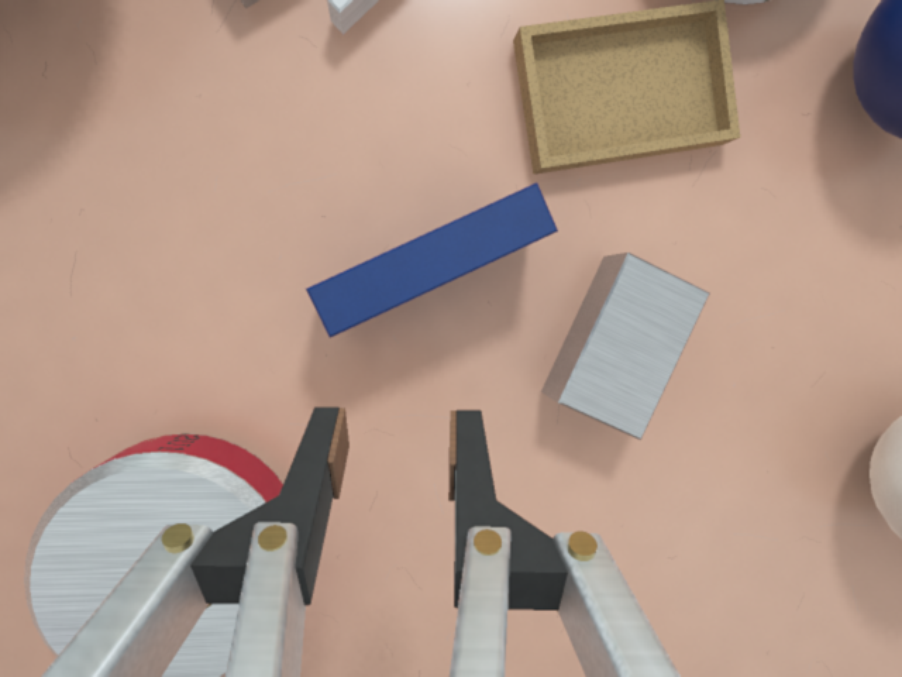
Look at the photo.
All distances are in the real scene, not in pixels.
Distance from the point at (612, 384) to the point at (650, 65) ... 125 millimeters
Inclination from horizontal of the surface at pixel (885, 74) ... 89°
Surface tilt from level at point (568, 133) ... 0°
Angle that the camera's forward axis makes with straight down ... 7°
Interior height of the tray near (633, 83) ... 9 millimeters
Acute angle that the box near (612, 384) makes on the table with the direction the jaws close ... 66°
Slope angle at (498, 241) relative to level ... 0°
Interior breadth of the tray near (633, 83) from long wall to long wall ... 44 millimeters
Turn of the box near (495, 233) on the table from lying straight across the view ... 25°
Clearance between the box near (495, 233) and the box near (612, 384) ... 30 millimeters
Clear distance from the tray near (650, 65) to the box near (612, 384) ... 36 millimeters
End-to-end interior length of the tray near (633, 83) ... 72 millimeters
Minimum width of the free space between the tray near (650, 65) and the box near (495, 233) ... 14 millimeters
